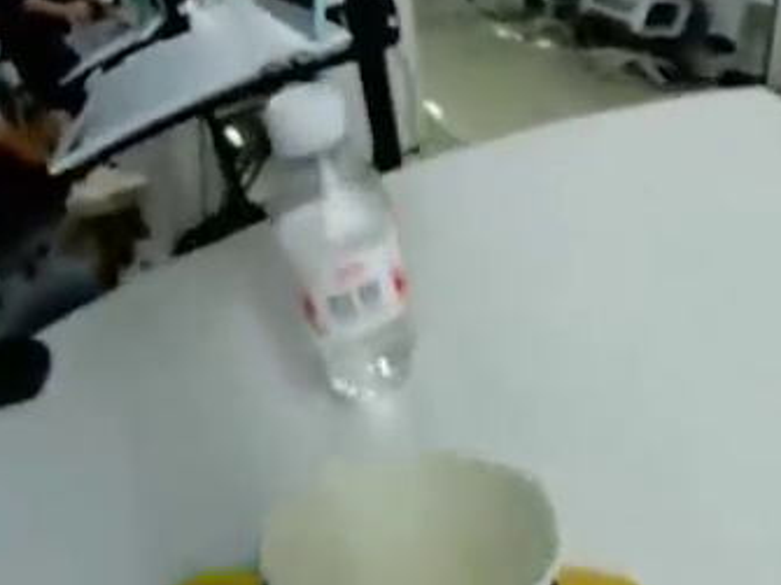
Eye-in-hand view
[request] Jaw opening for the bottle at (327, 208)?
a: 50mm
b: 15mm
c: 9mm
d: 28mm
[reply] a: 50mm
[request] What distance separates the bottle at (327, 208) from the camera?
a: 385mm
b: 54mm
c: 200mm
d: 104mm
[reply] c: 200mm
